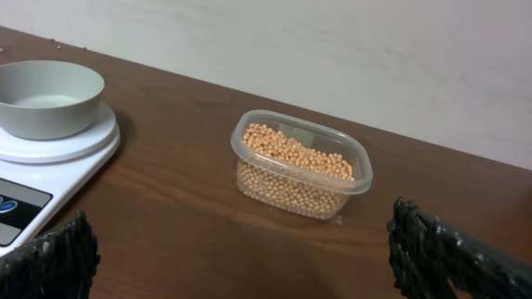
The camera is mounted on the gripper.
1. What distance is the white scale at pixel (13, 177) from the robot's fingertips?
27.9 centimetres.
2. Operator check: the bowl at pixel (40, 94) left or right of TCP?
Left.
3. Given the gripper's current pointing direction, how far ahead of the fingertips is the bowl at pixel (40, 94)?
27.6 centimetres.
